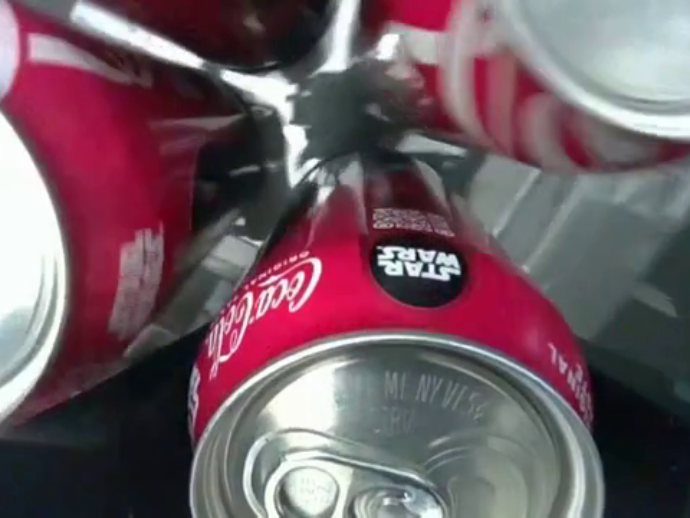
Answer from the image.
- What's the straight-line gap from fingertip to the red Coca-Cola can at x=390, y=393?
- 5.8 cm.
